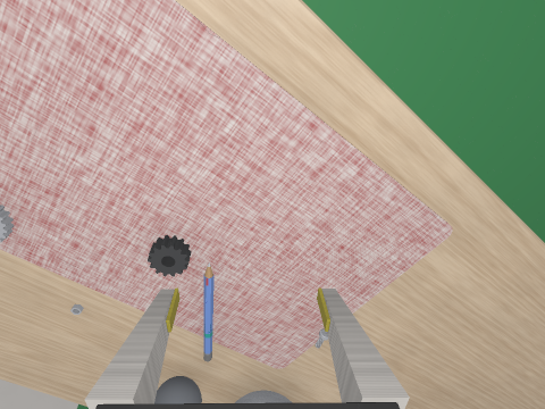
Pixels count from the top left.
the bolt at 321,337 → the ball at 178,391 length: 17.2cm
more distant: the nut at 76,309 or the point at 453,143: the point at 453,143
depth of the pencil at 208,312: 31.2cm
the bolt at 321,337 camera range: 34.5cm
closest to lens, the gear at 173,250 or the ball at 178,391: the gear
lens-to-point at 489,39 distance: 82.6cm
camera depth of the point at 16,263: 27.4cm
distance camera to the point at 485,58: 84.8cm
